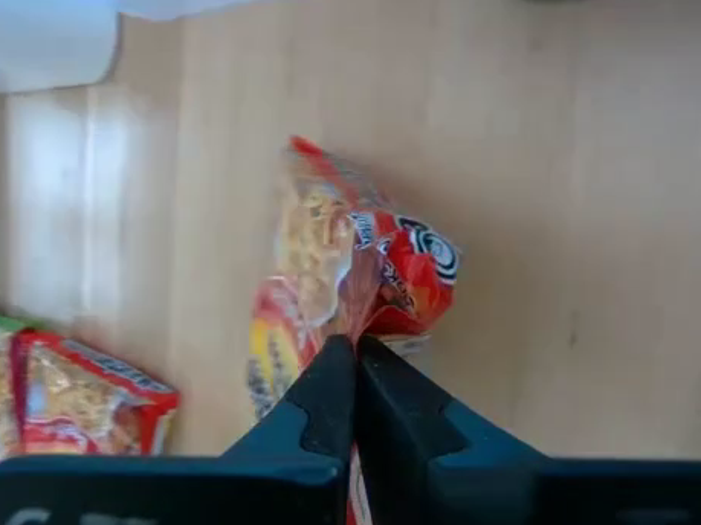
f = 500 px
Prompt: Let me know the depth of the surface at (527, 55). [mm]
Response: 176 millimetres

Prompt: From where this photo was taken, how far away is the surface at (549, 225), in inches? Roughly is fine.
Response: 7 inches

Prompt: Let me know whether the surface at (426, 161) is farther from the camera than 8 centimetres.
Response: yes

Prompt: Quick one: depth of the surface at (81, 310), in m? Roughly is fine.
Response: 0.33 metres

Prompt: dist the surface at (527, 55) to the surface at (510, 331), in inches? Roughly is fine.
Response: 4 inches

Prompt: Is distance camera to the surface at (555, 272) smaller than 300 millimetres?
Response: yes

